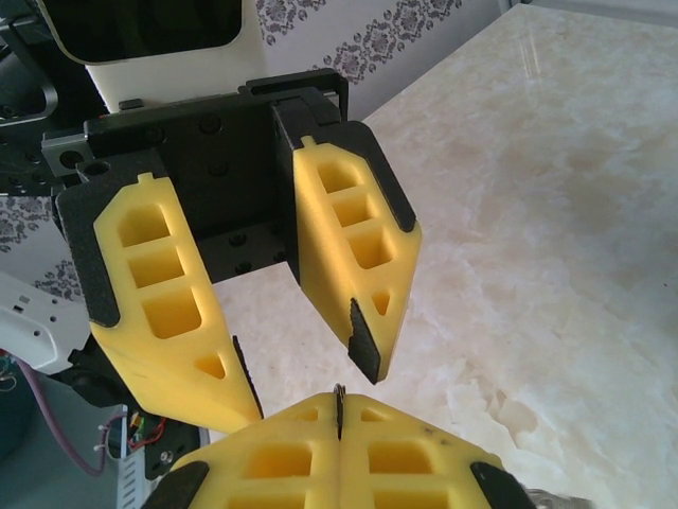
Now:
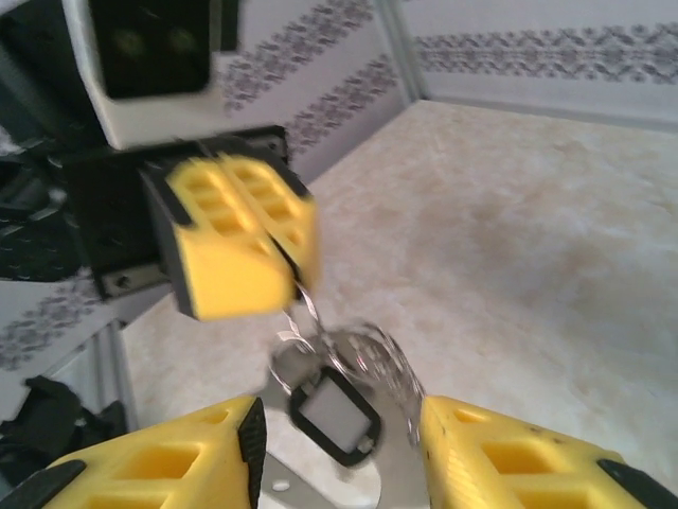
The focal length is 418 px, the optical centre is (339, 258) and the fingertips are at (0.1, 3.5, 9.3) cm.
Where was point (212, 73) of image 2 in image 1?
[243, 17]
